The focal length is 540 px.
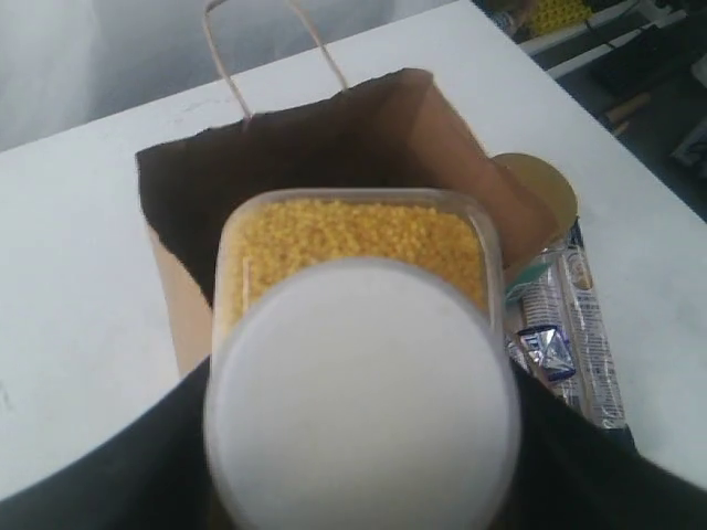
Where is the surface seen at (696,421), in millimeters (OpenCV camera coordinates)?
(351, 184, 560)

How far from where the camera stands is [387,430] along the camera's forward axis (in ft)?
0.235

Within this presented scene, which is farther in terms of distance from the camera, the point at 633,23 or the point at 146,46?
the point at 633,23

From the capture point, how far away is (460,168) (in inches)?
15.81

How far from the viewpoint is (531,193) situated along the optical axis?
0.343 m

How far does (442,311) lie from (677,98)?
2.240 m

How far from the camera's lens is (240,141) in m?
0.346

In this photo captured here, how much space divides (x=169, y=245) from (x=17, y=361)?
0.327m

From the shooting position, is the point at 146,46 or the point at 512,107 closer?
the point at 146,46

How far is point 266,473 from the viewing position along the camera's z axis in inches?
2.77

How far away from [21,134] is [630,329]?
0.748m

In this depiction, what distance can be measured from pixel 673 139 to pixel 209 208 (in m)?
1.878

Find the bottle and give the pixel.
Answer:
(359, 237)

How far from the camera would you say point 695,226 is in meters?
0.700

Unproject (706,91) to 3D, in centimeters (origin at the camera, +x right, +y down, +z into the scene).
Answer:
(128.6, -54.3, 199.1)

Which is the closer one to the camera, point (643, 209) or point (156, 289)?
point (156, 289)

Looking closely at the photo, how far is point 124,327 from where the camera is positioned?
52.7 cm

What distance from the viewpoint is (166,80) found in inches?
28.04
